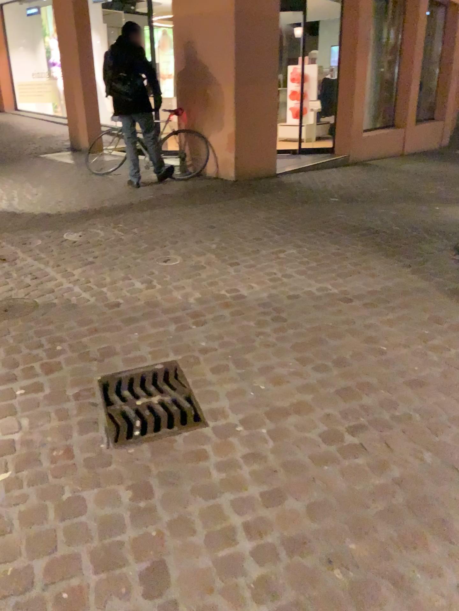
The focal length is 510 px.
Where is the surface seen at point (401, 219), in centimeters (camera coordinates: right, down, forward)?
(157, -72, 461)

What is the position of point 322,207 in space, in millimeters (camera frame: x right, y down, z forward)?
(924, -895, 4977)

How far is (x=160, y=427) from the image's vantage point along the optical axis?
6.64ft

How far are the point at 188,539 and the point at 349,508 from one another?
518 millimetres

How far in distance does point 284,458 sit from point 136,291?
5.55ft

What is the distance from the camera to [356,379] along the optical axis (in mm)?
2303

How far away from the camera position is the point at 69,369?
7.84 feet

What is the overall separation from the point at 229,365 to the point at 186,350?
0.26 m

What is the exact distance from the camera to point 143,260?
370cm

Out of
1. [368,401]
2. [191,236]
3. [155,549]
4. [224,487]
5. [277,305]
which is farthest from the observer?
[191,236]

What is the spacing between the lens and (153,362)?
2.46 metres

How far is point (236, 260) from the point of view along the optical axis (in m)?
3.70

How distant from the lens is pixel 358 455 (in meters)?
1.85

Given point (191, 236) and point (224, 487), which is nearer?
point (224, 487)

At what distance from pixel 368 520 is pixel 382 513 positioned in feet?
0.20

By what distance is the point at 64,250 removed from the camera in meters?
3.87

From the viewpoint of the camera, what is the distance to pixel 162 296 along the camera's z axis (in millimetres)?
3139

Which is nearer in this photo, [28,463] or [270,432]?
[28,463]

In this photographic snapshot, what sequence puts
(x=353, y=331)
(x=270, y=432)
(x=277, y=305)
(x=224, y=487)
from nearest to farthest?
(x=224, y=487), (x=270, y=432), (x=353, y=331), (x=277, y=305)

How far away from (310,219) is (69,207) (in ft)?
7.68

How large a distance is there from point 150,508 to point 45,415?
2.28ft

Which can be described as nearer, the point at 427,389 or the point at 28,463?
the point at 28,463

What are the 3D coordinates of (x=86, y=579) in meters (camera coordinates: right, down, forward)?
(-0.39, 0.78, 1.40)
